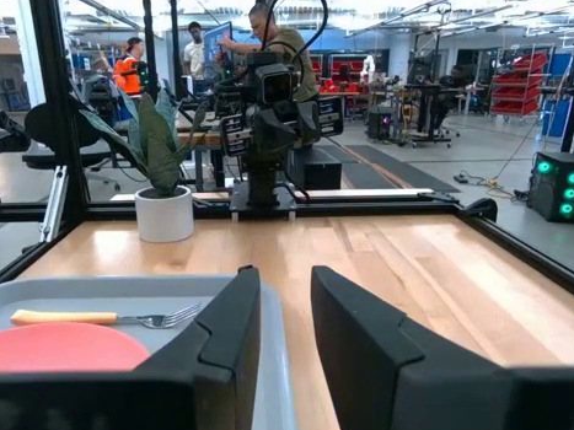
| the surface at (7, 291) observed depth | 45.0 centimetres |
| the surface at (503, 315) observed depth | 45.4 centimetres |
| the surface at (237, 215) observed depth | 74.9 centimetres |
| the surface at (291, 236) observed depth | 67.8 centimetres |
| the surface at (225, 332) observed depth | 6.6 centimetres |
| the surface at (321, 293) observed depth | 9.6 centimetres |
